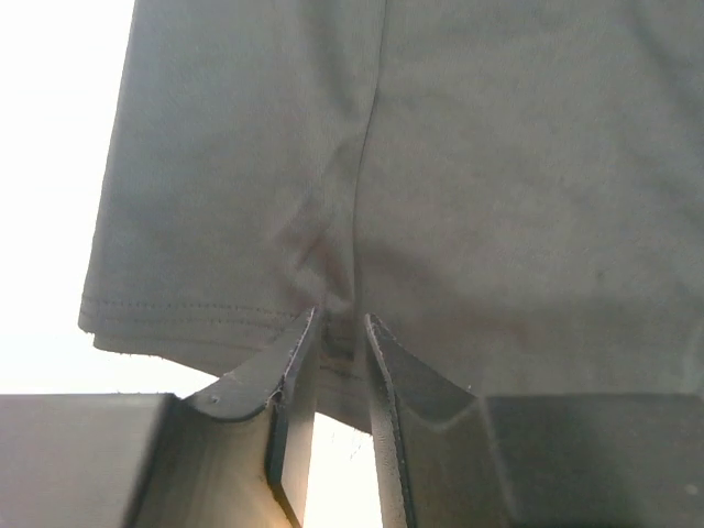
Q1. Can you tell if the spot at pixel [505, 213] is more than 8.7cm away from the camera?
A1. Yes

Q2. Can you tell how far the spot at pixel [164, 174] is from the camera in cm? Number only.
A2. 16.0

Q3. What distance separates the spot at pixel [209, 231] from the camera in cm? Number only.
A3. 16.6

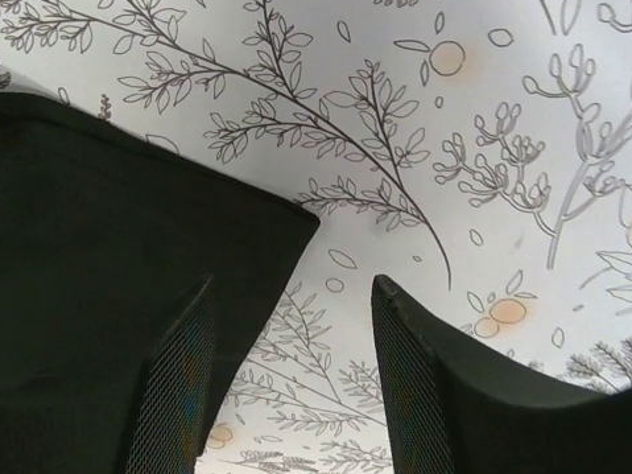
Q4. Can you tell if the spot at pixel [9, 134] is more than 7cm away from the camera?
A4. Yes

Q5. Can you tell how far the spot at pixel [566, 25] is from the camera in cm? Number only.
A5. 12.9

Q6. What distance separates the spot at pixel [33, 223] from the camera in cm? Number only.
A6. 15.9

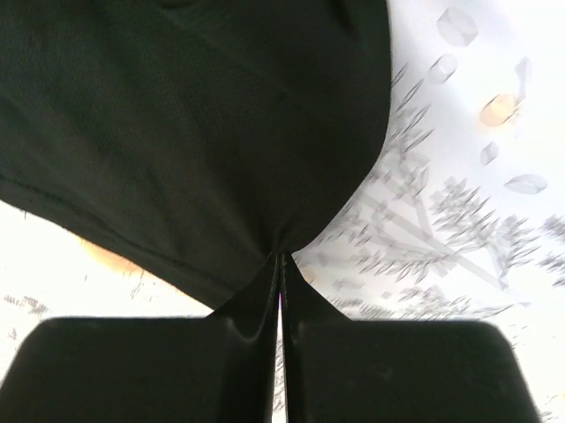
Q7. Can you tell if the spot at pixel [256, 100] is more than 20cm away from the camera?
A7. No

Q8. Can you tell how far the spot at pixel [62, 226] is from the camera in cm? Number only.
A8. 16.3

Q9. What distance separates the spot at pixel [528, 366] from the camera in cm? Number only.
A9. 16.1

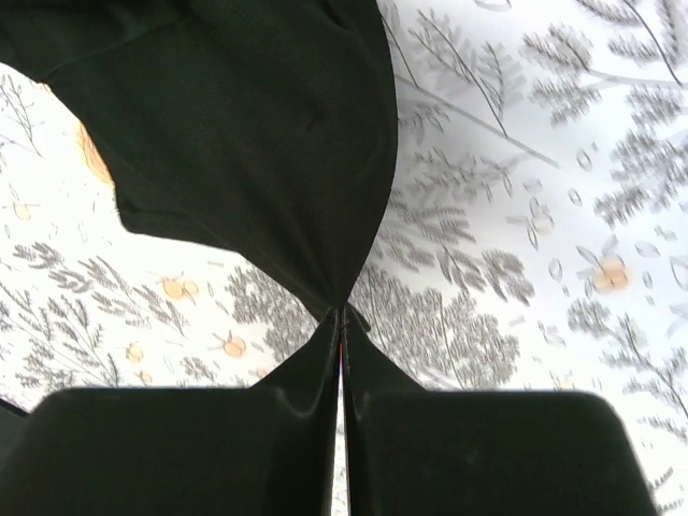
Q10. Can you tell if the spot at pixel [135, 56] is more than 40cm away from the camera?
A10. No

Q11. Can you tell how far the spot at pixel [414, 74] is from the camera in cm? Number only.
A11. 16.2

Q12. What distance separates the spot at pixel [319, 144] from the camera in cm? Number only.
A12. 17.2

